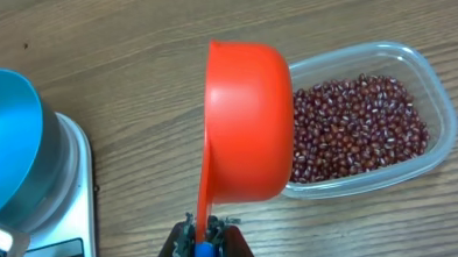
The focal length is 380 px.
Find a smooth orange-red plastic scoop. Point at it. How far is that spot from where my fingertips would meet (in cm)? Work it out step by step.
Where the fingertips would meet: pixel (216, 244), depth ≈ 9.5 cm
Smooth orange-red plastic scoop: pixel (248, 119), depth ≈ 9.2 cm
Ahead = object depth - fingertip depth = 9.2 - 9.5 = -0.3 cm
Right of the fingertips ≈ 0.8 cm
Down from the fingertips ≈ -3.1 cm
Straight-line distance = √(ahead² + right² + down²) = √((-0.3)² + 0.8² + (-3.1)²) = 3.2 cm
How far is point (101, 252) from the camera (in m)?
0.38
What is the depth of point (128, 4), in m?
0.53
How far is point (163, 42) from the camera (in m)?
0.48
